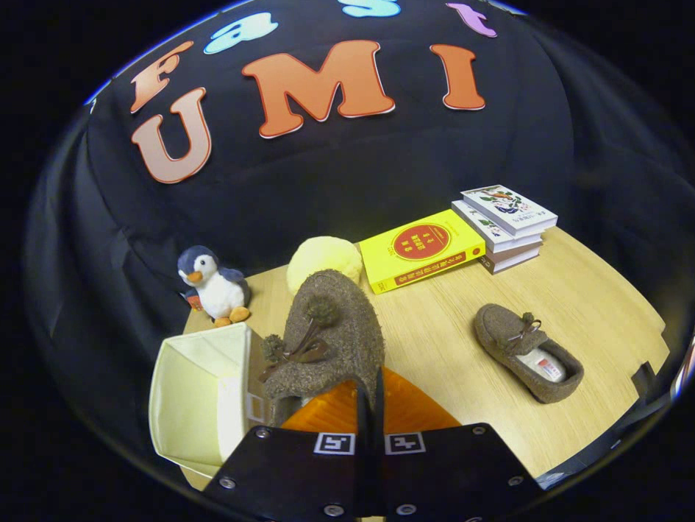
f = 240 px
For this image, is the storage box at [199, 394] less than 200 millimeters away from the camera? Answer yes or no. No.
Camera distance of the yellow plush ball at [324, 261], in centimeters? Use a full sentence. Looking through the camera, the yellow plush ball at [324, 261] is about 46.6 centimeters away.
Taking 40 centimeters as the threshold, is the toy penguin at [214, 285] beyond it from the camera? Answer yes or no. Yes.
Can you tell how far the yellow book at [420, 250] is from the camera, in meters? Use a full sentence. The camera sees the yellow book at [420, 250] at a depth of 0.503 meters.
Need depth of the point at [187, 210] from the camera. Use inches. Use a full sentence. The camera sees the point at [187, 210] at a depth of 26.3 inches.
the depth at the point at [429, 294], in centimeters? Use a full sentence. The camera is separated from the point at [429, 294] by 46.4 centimeters.
